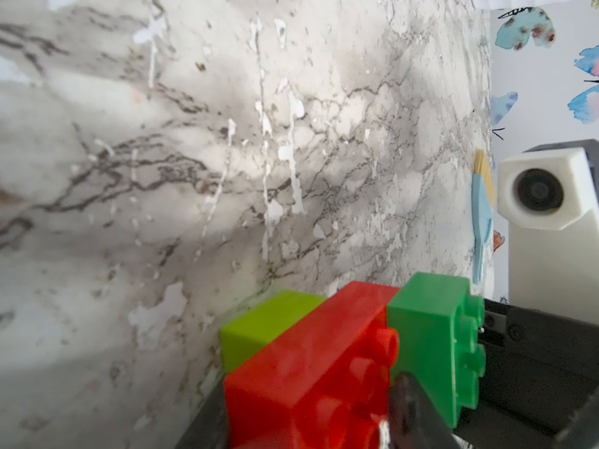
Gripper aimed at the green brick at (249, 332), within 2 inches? yep
